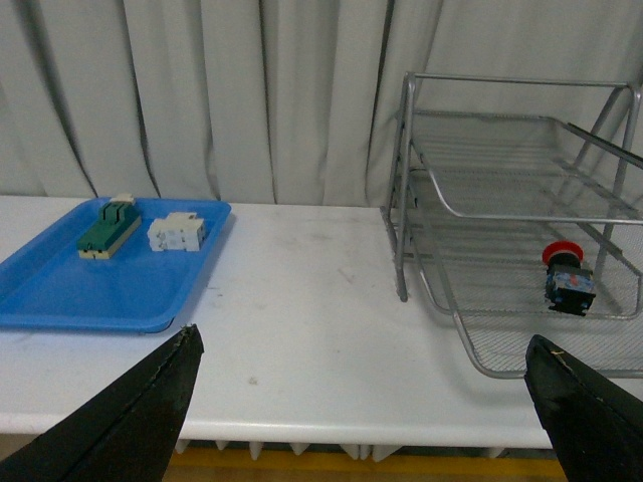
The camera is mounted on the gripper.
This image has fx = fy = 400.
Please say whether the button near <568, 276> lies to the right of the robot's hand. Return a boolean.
true
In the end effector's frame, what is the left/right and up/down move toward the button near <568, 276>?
You'd move 23.0 centimetres right and 14.7 centimetres down.
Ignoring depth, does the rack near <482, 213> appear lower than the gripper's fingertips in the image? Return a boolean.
False.
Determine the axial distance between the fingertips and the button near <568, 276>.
24.0 centimetres from the fingertips.
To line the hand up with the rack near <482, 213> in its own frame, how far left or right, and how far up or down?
You'd move 15.8 centimetres right and 10.6 centimetres down.
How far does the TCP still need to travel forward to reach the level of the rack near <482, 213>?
29.6 centimetres ahead.
